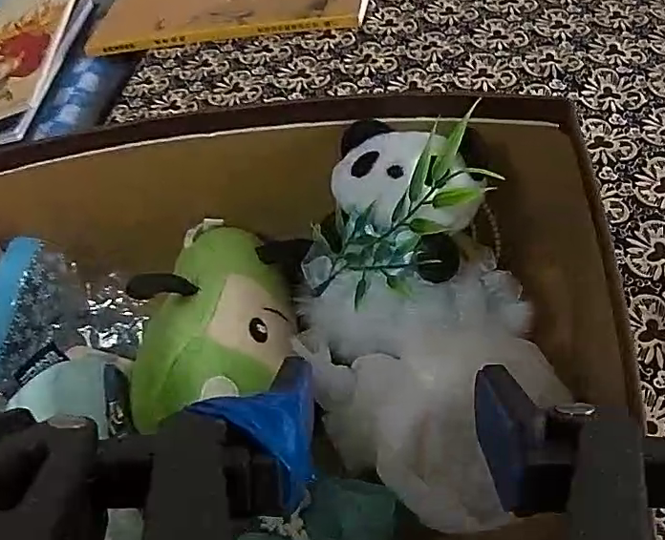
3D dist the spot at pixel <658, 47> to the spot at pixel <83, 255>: 412 mm
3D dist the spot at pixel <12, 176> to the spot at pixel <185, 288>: 130 mm
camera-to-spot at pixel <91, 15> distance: 667 mm
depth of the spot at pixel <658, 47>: 457 mm
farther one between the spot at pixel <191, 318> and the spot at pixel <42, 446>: the spot at pixel <191, 318>
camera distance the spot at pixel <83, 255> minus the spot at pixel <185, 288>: 80 mm
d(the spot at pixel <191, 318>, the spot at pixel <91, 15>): 508 mm
